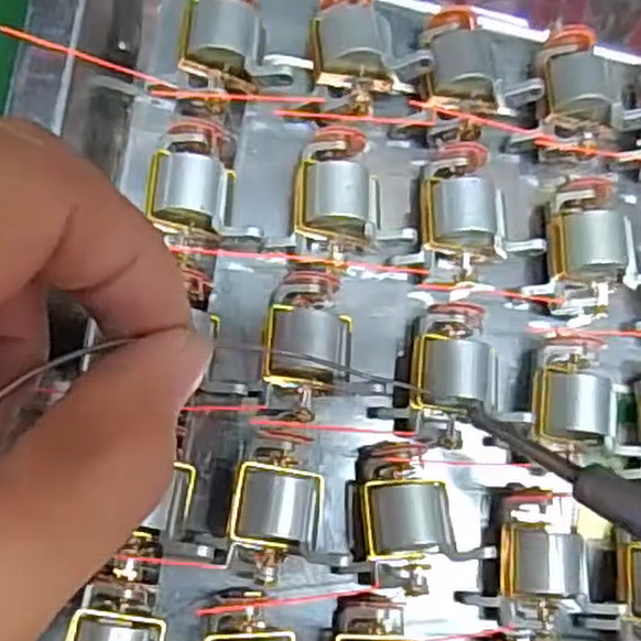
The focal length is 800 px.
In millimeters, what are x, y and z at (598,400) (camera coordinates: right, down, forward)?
(62, 18, 180)

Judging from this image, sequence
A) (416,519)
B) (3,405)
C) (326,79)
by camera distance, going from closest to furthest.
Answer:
(3,405) → (416,519) → (326,79)

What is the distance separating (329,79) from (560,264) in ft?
0.224

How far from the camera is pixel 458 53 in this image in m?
0.193

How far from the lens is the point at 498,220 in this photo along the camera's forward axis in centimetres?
18.4

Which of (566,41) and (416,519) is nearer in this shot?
(416,519)

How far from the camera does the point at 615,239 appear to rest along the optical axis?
0.619 feet

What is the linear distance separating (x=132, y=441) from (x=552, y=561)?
10.5 centimetres

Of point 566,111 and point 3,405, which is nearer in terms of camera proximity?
point 3,405

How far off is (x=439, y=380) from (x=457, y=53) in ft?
0.252

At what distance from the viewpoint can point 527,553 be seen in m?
0.173

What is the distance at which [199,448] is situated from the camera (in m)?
0.179

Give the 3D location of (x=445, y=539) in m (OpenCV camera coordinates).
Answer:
(0.026, 0.046, 0.166)

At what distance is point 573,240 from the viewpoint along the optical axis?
0.190 metres

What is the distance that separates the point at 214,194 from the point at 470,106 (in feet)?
0.209

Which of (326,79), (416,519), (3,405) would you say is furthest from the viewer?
(326,79)

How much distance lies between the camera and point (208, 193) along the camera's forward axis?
17.8 cm

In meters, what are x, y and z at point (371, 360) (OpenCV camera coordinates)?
(0.012, 0.009, 0.184)

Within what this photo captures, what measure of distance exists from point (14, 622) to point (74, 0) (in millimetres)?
135

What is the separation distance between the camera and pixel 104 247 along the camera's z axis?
0.353 ft

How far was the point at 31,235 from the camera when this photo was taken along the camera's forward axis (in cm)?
9.3

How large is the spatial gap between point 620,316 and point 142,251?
0.134 m
